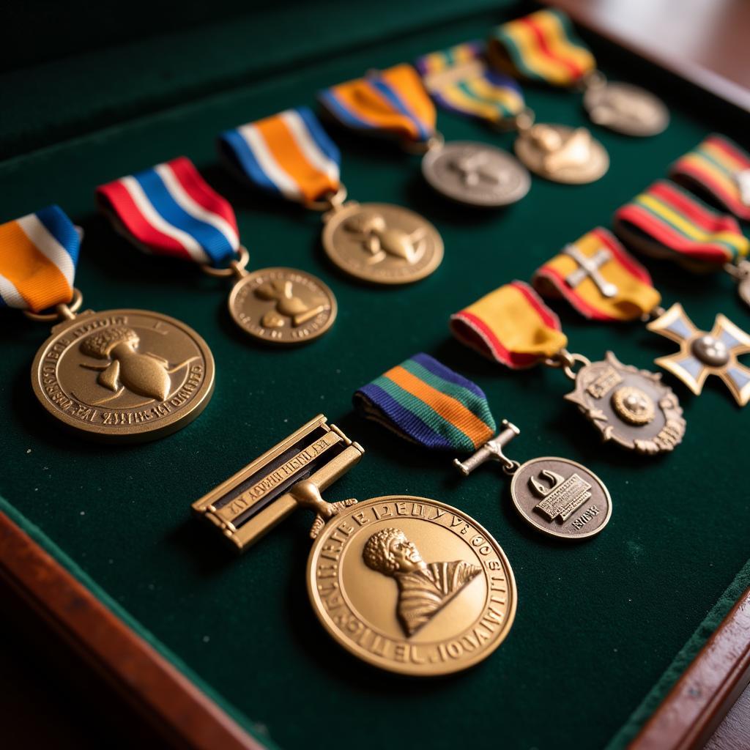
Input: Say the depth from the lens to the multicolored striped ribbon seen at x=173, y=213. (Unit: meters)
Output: Somewhere near 0.265 meters.
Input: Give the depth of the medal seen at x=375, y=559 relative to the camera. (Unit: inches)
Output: The depth is 8.3 inches.
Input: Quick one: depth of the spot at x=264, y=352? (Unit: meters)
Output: It's 0.248 meters away.
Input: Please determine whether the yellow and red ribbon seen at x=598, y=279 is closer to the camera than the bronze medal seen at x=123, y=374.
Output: no
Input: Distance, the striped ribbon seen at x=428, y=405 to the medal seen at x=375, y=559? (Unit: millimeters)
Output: roughly 38 millimeters
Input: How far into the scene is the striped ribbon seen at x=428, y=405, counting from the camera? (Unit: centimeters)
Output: It's 23.6 centimeters away.
